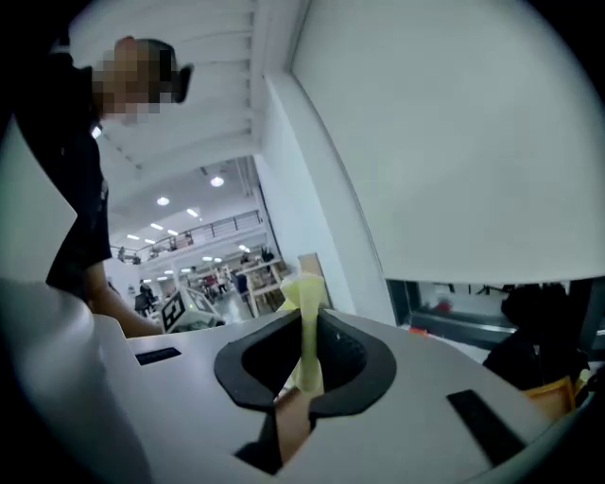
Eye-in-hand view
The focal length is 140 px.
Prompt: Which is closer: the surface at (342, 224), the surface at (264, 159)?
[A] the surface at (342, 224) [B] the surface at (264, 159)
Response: [A] the surface at (342, 224)

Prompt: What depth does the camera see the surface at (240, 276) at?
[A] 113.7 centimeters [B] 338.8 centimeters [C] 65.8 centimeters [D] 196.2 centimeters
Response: [D] 196.2 centimeters

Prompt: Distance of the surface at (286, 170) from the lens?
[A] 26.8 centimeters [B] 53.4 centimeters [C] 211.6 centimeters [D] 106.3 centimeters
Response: [D] 106.3 centimeters

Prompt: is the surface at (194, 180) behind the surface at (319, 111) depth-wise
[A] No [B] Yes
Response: [B] Yes

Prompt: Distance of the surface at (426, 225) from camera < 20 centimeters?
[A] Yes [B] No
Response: [B] No

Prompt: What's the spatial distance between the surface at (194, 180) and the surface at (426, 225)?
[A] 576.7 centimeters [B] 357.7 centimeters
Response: [A] 576.7 centimeters

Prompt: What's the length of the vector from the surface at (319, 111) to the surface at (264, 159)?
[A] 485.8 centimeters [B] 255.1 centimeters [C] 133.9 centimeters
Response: [C] 133.9 centimeters

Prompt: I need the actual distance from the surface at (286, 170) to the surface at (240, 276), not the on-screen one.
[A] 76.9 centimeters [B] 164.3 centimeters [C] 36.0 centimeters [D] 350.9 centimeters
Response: [B] 164.3 centimeters

